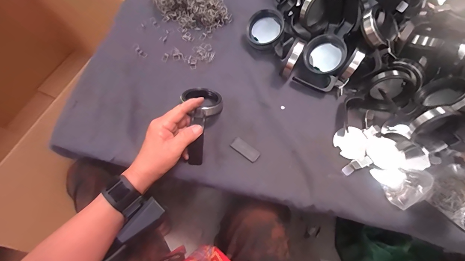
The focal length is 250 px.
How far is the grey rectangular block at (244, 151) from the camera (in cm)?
42.3
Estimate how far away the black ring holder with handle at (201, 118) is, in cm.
41.1
